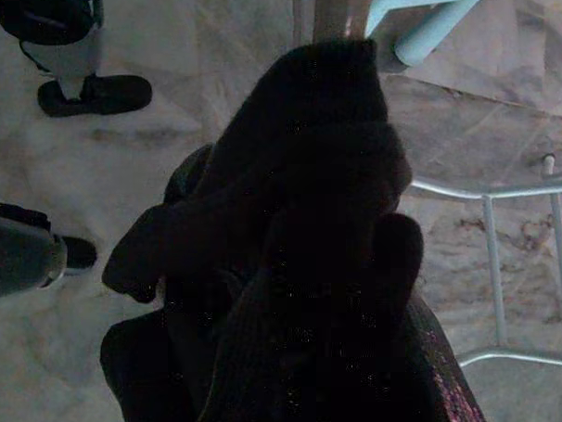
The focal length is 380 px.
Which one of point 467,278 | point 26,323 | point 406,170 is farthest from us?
point 467,278

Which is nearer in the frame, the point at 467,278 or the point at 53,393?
the point at 53,393

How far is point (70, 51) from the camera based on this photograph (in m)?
0.424

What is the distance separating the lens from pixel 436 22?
79.0cm

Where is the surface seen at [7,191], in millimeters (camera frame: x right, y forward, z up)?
(-468, 647, 34)

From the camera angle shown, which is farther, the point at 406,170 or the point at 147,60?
the point at 147,60

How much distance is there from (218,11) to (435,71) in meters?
0.564

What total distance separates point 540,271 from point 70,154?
45.54 inches

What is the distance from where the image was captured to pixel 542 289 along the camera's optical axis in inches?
39.36

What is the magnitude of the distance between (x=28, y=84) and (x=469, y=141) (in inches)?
39.10

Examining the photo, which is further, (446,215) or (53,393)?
(446,215)

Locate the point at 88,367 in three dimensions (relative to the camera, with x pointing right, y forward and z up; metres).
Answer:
(-0.337, 0.666, -0.275)

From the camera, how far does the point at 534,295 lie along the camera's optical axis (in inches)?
38.90

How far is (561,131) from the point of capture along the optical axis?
1.085m

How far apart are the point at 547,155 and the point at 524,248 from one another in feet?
0.938

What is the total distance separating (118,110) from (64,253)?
34.6cm

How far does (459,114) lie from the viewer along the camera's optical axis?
0.971 metres

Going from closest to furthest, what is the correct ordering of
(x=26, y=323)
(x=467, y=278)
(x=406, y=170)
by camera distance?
(x=406, y=170) → (x=26, y=323) → (x=467, y=278)

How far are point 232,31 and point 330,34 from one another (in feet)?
2.673

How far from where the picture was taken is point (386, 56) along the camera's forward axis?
0.916 meters

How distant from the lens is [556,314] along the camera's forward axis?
3.305ft

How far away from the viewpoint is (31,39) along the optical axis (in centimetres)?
38.0

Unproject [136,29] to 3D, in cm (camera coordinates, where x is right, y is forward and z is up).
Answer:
(-28.2, 72.8, 35.5)
